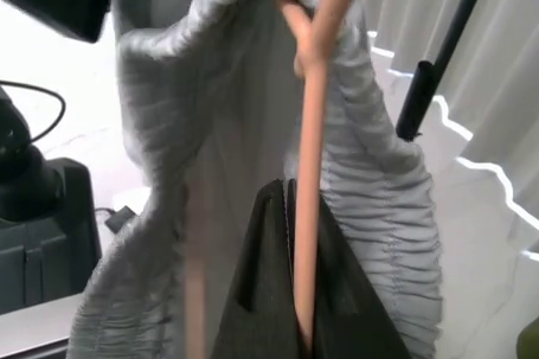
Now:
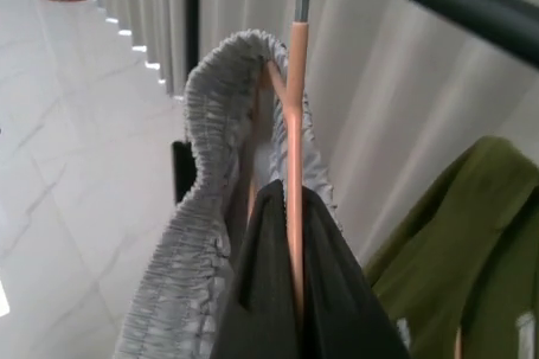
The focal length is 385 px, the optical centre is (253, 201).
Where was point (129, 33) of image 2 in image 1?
out of view
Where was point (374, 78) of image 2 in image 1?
out of view
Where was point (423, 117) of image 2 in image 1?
out of view
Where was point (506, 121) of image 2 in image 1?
out of view
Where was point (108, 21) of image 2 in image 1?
out of view
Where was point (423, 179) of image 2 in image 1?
out of view
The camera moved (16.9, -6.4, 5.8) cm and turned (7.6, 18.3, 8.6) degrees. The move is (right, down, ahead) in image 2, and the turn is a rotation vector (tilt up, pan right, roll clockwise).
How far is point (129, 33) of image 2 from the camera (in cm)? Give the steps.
Match in image 1: out of view, so can't triangulate
Depth by eye ≈ 230.0 cm
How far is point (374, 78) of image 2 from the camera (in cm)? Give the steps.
Match in image 1: out of view, so can't triangulate
Depth by eye ≈ 103.6 cm
